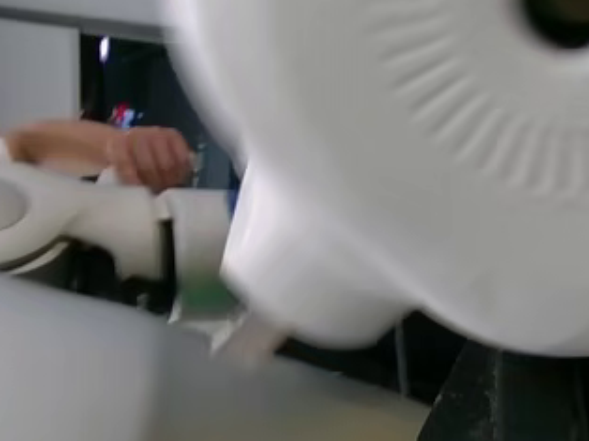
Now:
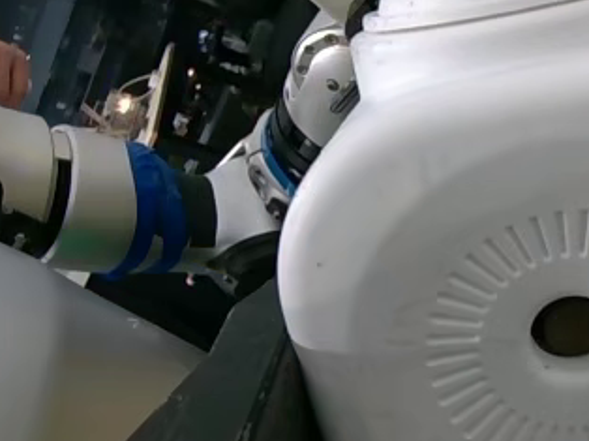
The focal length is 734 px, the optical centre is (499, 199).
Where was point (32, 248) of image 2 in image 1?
[157, 306]
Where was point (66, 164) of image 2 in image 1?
[168, 222]
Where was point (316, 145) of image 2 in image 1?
hidden
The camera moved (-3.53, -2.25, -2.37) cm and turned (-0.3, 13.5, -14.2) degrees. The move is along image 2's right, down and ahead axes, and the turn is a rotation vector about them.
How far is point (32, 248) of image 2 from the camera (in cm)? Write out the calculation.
Same point in image 1: (157, 306)
Lens distortion: too large to triangulate
Estimated depth ≈ 31.0 cm
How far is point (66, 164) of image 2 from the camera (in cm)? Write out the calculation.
Same point in image 1: (168, 222)
Lens distortion: too large to triangulate
Estimated depth ≈ 31.4 cm
